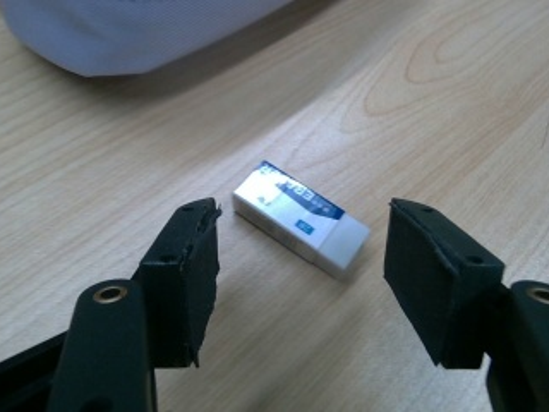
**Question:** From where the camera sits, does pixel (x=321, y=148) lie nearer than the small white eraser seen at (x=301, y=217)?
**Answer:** Nope.

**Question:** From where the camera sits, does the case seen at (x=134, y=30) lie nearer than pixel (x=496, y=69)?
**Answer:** Yep.

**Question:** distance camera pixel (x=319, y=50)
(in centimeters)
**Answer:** Roughly 17.4cm.

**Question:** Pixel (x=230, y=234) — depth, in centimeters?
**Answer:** Roughly 12.6cm.

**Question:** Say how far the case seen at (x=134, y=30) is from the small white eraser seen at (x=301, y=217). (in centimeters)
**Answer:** Roughly 7.8cm.

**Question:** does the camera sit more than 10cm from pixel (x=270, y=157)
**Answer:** Yep.

